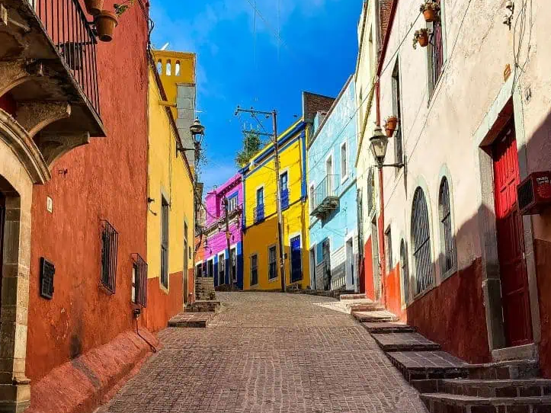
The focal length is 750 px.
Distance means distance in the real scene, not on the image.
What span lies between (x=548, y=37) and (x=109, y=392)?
578cm

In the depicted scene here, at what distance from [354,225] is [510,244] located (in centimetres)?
1633

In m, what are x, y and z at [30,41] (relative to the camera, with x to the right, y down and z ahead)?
(-1.76, -1.18, 5.30)

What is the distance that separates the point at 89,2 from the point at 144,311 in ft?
21.0

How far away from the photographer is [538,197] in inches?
237

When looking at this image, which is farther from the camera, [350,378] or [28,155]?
[350,378]

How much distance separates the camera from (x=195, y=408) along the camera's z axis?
307 inches

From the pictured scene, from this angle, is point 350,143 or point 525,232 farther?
point 350,143

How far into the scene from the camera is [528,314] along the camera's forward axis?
23.8 feet

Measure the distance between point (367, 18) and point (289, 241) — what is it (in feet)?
43.5

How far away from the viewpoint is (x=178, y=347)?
11.7m

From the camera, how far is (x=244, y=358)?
10.6 metres

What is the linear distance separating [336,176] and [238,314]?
1093 centimetres

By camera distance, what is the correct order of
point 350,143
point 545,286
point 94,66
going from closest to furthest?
point 545,286 < point 94,66 < point 350,143

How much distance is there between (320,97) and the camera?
32672 mm

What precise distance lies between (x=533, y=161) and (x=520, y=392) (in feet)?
6.38

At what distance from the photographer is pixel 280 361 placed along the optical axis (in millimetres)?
10315

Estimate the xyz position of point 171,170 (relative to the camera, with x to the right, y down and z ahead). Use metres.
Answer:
(-2.33, -0.81, 16.76)

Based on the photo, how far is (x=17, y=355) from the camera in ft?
20.2

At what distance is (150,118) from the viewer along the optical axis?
13.8 metres

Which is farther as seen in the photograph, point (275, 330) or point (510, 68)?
point (275, 330)

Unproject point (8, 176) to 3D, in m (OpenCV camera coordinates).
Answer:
(-2.13, -0.24, 5.90)

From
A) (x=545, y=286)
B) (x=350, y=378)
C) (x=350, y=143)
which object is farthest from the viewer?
(x=350, y=143)
